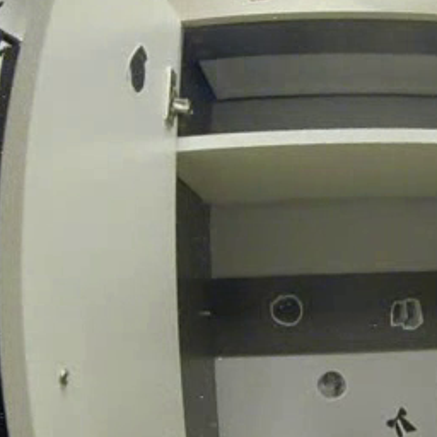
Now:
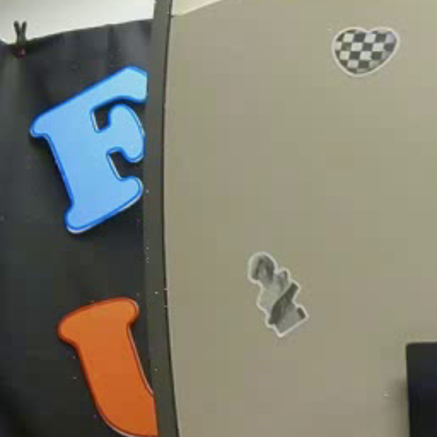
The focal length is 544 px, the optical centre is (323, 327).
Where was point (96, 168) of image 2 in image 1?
hidden
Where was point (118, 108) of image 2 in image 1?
hidden
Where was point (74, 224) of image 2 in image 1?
hidden
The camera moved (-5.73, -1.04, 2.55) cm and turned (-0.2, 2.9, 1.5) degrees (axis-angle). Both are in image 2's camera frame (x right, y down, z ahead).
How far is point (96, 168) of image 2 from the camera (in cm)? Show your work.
In image 1: hidden, so can't triangulate
Depth ≈ 96.4 cm
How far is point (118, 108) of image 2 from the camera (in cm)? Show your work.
In image 1: hidden, so can't triangulate
Depth ≈ 95.0 cm
